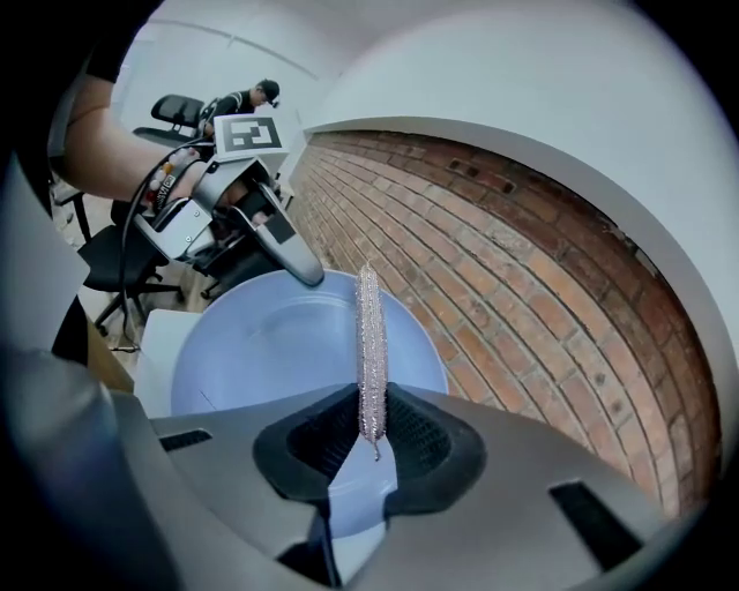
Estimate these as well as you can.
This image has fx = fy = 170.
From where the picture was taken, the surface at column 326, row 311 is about 183 mm away.
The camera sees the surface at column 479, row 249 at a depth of 379 mm.
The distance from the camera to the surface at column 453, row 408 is 70 mm.
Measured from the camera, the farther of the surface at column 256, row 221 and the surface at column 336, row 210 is the surface at column 336, row 210.
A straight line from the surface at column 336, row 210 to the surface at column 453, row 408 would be 990 mm long.
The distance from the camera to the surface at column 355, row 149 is 871 mm.
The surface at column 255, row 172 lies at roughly 112 mm from the camera.
